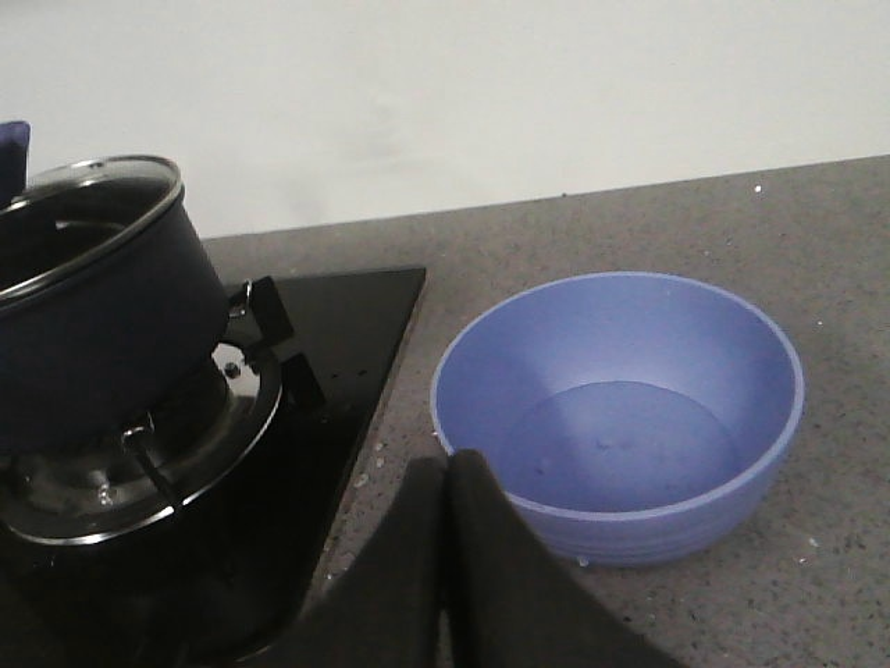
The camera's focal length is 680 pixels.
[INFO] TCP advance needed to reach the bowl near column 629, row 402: 21.0 cm
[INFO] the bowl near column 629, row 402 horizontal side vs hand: Right
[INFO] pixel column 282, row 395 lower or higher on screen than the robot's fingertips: Higher
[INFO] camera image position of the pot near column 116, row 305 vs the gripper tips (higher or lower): Higher
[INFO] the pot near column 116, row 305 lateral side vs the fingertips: Left
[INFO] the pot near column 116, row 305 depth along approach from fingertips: 20.1 cm
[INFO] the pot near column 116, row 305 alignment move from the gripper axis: 15.1 cm to the left, 3.4 cm down
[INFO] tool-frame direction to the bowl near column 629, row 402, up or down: Down
